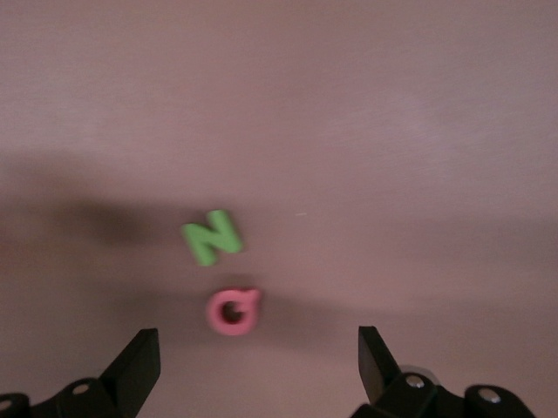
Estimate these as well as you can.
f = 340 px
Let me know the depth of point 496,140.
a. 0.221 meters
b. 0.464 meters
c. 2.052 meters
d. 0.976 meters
a
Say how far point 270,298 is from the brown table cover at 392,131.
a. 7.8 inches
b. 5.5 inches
b
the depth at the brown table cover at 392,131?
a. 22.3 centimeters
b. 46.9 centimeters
a
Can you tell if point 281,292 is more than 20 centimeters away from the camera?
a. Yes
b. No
a
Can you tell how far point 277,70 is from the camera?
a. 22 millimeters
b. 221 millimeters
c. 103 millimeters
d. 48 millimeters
b
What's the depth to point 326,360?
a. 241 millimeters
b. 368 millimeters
a
